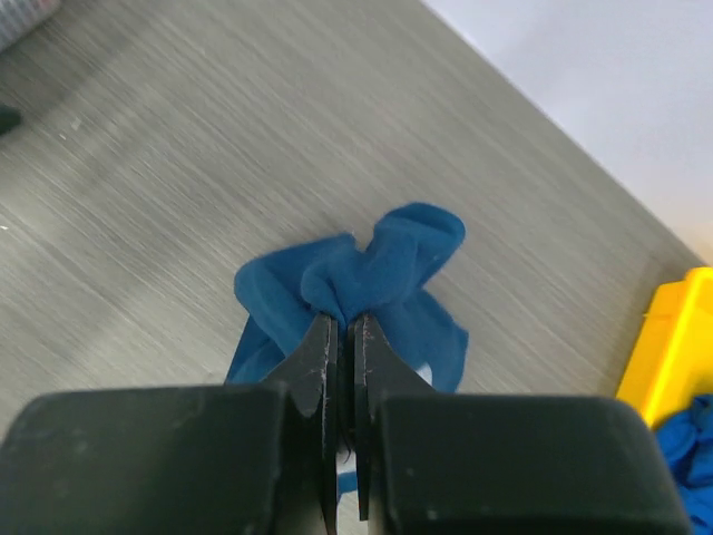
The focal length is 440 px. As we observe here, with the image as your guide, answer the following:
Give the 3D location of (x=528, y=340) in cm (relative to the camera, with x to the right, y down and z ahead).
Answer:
(18.8, 8.1, 48.0)

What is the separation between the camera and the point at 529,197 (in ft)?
1.63

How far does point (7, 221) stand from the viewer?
0.40 metres

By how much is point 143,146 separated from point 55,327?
19.1 cm

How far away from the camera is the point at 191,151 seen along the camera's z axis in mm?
438

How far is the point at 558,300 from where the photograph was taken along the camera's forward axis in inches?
19.29

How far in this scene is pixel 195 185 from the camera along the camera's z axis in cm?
43.6

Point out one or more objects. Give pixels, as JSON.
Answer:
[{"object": "blue fabric", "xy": [379, 269]}]

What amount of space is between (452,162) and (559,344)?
236 millimetres

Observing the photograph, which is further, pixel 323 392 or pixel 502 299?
pixel 502 299

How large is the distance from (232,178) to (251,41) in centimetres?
15.1

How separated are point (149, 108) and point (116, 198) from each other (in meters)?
0.10

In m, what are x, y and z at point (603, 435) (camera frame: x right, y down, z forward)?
(0.018, 0.012, 0.032)

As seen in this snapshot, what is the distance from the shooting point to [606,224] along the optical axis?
509 millimetres

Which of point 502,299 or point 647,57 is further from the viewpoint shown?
point 502,299

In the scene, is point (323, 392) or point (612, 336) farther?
point (612, 336)

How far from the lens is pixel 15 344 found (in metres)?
0.40

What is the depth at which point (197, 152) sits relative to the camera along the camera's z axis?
44.0 centimetres
